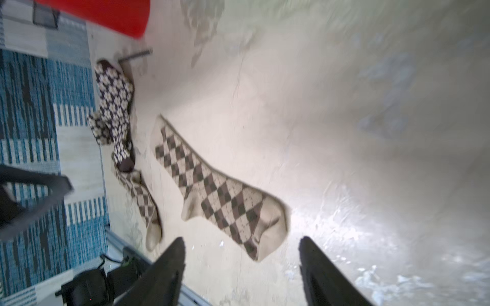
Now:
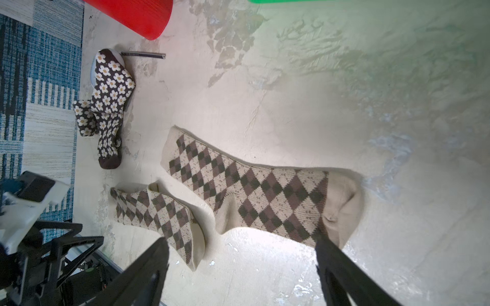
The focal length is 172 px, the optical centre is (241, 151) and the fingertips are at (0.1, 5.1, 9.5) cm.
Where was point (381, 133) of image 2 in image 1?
[374, 59]
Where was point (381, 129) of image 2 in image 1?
[373, 55]
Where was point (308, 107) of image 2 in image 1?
[287, 57]
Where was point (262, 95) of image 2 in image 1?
[241, 58]
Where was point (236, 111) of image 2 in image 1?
[219, 83]
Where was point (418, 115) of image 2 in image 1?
[418, 22]
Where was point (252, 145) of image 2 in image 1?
[239, 115]
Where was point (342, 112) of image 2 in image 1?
[325, 50]
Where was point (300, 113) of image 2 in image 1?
[281, 67]
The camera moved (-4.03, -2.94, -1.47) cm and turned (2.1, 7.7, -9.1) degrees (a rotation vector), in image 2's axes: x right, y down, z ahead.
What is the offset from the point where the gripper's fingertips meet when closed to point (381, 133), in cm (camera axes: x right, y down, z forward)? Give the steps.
Same point in image 1: (374, 59)
Lens distortion: small, but non-square pixels can throw off triangulation
Depth ≈ 16.5 cm
Right of the camera = (x − centre x) × depth / focal length = (381 − 241) × 16.5 / 172 = 13.4 cm
Down from the camera = (y − centre y) × depth / focal length = (133 − 151) × 16.5 / 172 = -1.7 cm
From the fingertips = (right, down, depth) − fingertips = (13.4, -1.7, 16.5) − (0.1, 5.1, 9.5) = (13.3, -6.8, 7.0) cm
Would the fingertips close on that exact spot? no
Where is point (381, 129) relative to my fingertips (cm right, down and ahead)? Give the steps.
Same point in image 1: (373, 55)
Lens distortion: small, but non-square pixels can throw off triangulation
Depth ≈ 16.5 cm
Right of the camera = (x − centre x) × depth / focal length = (381 − 241) × 16.5 / 172 = 13.4 cm
Down from the camera = (y − centre y) × depth / focal length = (129 − 151) × 16.5 / 172 = -2.1 cm
From the fingertips = (right, down, depth) − fingertips = (13.4, -2.1, 16.5) − (0.1, 5.1, 9.5) = (13.3, -7.2, 7.0) cm
Would the fingertips close on that exact spot? no
